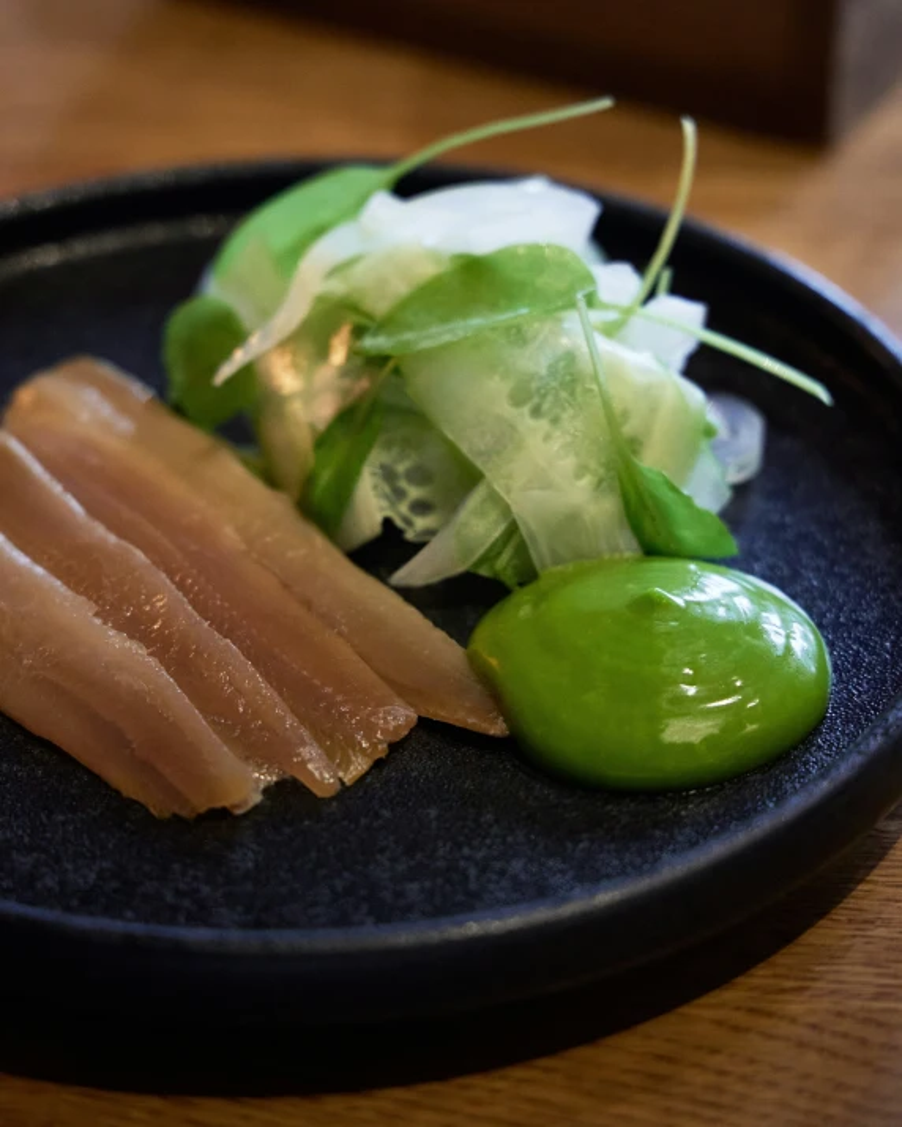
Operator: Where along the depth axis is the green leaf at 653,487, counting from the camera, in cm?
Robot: 25.7 cm
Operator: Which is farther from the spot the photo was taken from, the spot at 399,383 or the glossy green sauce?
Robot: the spot at 399,383
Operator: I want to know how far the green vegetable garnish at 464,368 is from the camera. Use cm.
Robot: 26.5 cm
